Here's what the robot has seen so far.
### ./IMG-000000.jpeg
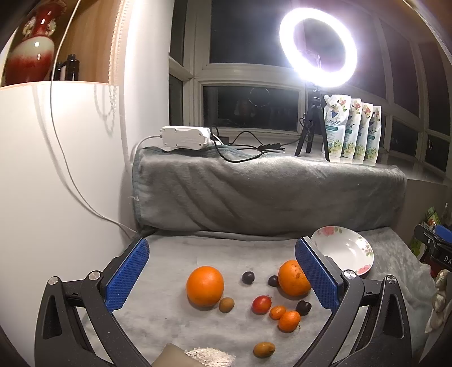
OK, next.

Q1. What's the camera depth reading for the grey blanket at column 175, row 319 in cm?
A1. The depth is 21.7 cm.

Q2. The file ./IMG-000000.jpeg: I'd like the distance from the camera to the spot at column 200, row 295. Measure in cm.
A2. 23.2 cm.

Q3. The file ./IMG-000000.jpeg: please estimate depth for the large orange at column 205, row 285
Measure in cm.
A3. Depth: 24.0 cm.

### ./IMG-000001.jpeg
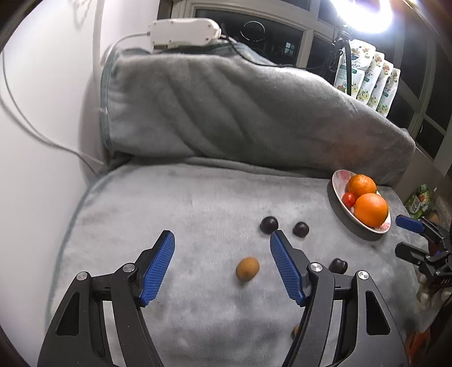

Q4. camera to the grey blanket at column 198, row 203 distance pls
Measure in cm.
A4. 25.0 cm, roughly.

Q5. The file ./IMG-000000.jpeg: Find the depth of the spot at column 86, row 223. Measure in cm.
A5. Somewhere near 24.5 cm.

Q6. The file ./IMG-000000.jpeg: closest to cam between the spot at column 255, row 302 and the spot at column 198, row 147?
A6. It's the spot at column 255, row 302.

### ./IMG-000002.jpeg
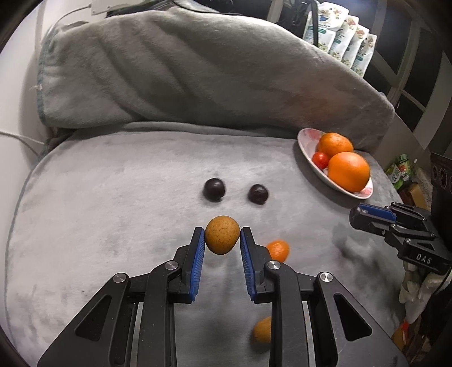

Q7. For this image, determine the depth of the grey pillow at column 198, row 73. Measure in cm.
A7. That's 19.5 cm.

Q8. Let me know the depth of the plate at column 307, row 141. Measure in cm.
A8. About 28.8 cm.

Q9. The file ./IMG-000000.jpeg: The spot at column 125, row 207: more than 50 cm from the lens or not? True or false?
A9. False.

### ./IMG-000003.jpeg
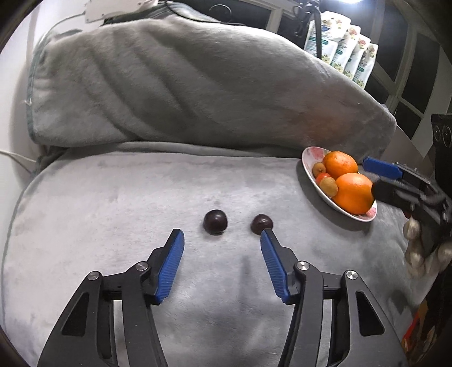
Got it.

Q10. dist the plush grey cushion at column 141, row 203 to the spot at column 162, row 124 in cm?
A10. It comes to 11.4 cm.

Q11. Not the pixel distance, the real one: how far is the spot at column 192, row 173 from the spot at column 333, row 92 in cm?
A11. roughly 26.5 cm

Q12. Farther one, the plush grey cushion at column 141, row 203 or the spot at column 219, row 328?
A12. The more distant is the plush grey cushion at column 141, row 203.

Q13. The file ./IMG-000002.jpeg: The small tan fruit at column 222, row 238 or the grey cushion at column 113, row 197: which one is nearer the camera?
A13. That's the small tan fruit.

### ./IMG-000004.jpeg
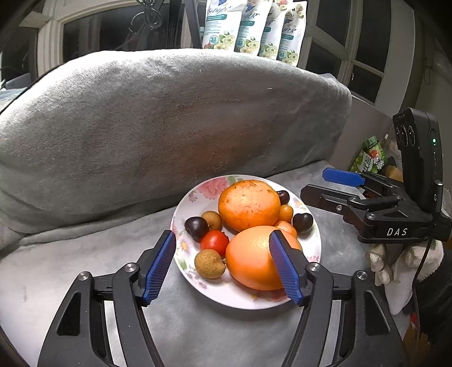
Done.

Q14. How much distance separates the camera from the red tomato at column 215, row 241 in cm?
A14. Roughly 17.3 cm.

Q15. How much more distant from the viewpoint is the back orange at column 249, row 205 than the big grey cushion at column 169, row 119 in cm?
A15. My estimate is 2.9 cm.

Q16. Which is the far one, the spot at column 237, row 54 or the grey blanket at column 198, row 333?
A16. The spot at column 237, row 54, it's more distant.

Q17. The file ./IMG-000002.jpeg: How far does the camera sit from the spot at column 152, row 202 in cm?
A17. Somewhere near 17.2 cm.

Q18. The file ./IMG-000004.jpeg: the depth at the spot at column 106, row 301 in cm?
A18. Looks like 12.5 cm.

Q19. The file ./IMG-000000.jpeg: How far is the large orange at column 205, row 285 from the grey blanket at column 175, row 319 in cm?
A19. ~8.3 cm

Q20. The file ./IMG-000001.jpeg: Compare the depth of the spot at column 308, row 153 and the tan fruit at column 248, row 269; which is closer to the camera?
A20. Should be the tan fruit at column 248, row 269.

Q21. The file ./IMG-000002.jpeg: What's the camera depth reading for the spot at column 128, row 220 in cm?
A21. Depth: 15.3 cm.

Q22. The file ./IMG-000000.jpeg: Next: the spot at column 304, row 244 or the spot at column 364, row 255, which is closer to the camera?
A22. The spot at column 304, row 244 is closer to the camera.

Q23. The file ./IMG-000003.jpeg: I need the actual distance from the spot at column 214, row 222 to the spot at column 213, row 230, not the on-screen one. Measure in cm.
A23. approx 0.8 cm

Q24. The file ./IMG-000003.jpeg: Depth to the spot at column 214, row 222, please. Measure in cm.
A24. Estimated at 16.5 cm.

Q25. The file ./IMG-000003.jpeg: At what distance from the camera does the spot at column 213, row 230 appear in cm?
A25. Maybe 16.7 cm.

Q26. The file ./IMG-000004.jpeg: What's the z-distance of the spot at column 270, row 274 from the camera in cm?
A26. Looks like 12.5 cm.

